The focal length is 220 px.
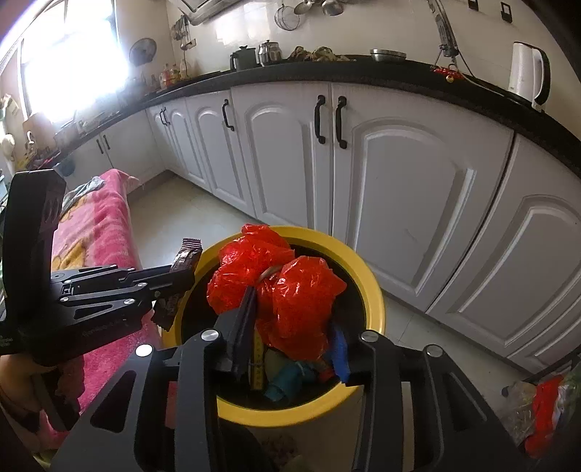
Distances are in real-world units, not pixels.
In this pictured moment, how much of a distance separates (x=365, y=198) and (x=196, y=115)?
0.826 metres

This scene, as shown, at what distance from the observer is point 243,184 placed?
0.916 m

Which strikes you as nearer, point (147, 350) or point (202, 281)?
point (147, 350)

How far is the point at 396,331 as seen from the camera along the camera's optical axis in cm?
64.6

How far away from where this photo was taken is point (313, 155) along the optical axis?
56.8 cm

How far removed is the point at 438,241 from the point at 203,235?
1.075m

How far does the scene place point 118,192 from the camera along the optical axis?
0.458m

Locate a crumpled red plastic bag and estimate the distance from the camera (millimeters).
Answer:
(290, 286), 105 millimeters

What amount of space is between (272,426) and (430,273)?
541 mm

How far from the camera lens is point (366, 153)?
1.487 feet

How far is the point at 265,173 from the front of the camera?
0.763m

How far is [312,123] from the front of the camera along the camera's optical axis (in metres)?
0.503

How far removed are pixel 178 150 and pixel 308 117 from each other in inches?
43.28

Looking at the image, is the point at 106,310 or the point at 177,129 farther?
the point at 177,129

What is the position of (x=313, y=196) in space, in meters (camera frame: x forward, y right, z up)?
(0.667, 0.077, 0.129)

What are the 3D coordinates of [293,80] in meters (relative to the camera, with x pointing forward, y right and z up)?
(0.443, 0.012, 0.386)

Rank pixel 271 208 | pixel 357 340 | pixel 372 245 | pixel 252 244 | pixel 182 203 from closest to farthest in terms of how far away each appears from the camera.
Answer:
pixel 357 340
pixel 252 244
pixel 372 245
pixel 271 208
pixel 182 203

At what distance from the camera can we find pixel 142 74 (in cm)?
133.6
